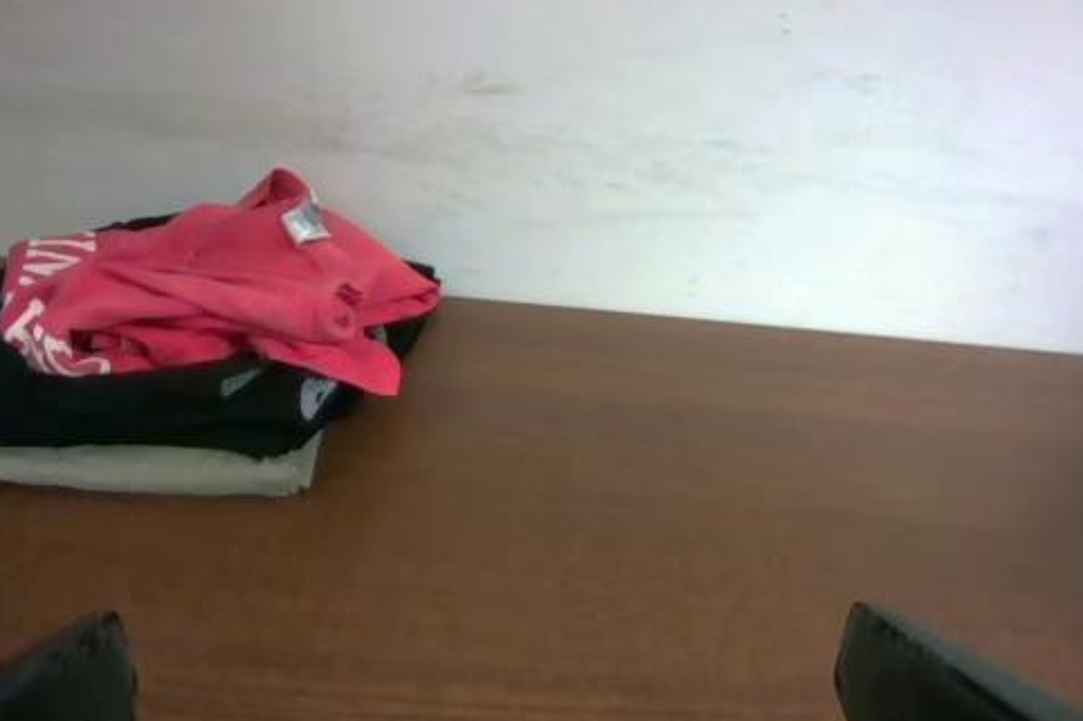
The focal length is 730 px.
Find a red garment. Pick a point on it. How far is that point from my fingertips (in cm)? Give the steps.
Where the fingertips would meet: pixel (484, 647), depth ≈ 9.5 cm
Red garment: pixel (187, 293), depth ≈ 39.9 cm
Forward = object depth - fingertip depth = 39.9 - 9.5 = 30.4 cm
Right of the fingertips ≈ -16.6 cm
Down from the fingertips ≈ -8.7 cm
Straight-line distance = √(forward² + right² + down²) = √(30.4² + (-16.6)² + (-8.7)²) = 35.7 cm
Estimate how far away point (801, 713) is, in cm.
29.4
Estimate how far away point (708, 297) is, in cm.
62.4
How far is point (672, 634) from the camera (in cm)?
32.6
